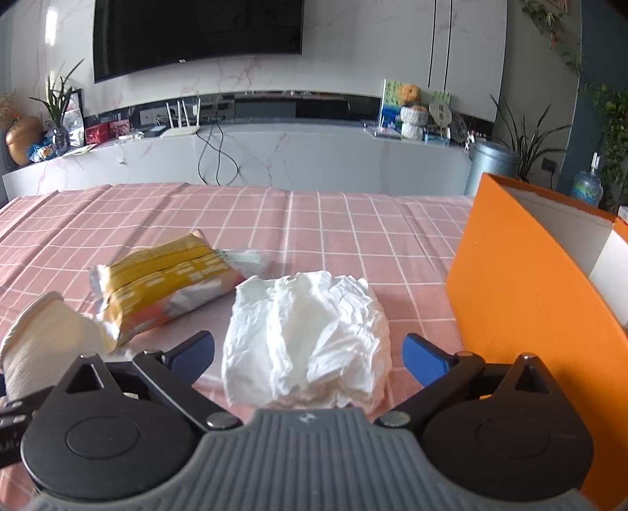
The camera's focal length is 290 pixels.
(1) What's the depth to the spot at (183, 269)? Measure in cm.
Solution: about 21.4cm
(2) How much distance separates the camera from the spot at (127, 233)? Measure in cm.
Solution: about 32.1cm
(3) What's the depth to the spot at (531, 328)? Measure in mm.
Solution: about 126mm
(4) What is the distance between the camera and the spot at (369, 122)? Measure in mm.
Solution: about 1471mm
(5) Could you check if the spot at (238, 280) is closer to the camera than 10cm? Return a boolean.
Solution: false
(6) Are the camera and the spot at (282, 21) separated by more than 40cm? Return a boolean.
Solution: true
